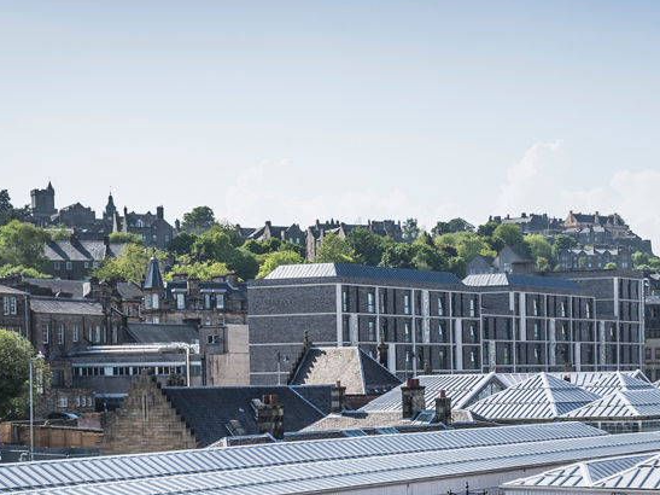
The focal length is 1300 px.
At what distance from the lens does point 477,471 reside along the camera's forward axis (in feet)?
168

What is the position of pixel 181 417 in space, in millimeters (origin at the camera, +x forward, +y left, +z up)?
(63664, 7277, -8316)

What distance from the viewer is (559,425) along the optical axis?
68510mm

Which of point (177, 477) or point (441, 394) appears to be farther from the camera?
point (441, 394)

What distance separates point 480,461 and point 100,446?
67.5 feet

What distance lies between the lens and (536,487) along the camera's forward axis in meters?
43.1

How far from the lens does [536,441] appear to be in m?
63.1

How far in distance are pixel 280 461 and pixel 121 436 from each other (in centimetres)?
1496

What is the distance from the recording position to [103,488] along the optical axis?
42316 mm

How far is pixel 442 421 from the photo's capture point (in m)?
70.3

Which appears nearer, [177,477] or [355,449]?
[177,477]

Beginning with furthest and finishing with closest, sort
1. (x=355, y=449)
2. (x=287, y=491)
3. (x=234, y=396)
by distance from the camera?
(x=234, y=396) > (x=355, y=449) > (x=287, y=491)

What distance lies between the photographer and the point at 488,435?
62905 mm

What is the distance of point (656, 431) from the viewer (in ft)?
243

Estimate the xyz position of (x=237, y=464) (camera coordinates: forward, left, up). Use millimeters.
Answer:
(50583, 3619, -8440)

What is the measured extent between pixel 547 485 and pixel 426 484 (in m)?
6.90

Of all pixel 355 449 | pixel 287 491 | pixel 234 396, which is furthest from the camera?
pixel 234 396

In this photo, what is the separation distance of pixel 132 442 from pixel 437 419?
55.4 feet

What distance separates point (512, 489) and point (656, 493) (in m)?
5.13

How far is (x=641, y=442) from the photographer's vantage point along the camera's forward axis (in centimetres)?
6437

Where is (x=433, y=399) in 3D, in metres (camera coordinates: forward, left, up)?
(79.73, -6.38, -9.31)

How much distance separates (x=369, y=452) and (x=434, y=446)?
15.7ft
